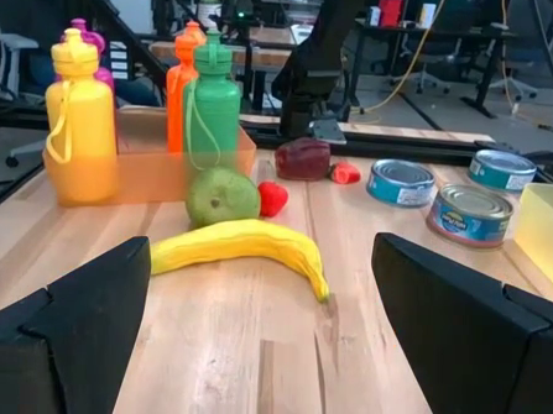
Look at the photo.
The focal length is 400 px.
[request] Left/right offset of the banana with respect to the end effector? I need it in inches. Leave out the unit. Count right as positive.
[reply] -0.6
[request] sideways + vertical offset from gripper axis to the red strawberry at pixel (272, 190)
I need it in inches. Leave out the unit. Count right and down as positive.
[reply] [+1.4, +4.7]
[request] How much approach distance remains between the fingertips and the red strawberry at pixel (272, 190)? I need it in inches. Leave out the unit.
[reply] 14.0
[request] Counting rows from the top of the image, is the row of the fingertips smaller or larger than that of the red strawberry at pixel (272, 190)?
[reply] larger
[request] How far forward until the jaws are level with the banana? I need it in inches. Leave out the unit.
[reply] 10.0
